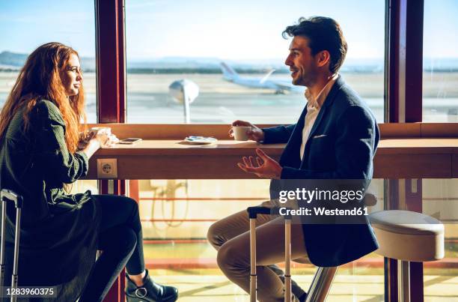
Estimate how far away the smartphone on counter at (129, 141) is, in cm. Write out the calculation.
Edge pixels: (119, 140), (142, 139)
Real size ≈ 10.8 cm
Size in the image = √((142 - 119)² + (140 - 139)²) = 23 px
Focal length ≈ 550 px
Depth = focal length · real size / size in the image = 550 · 10.8 / 23 = 258.3 cm
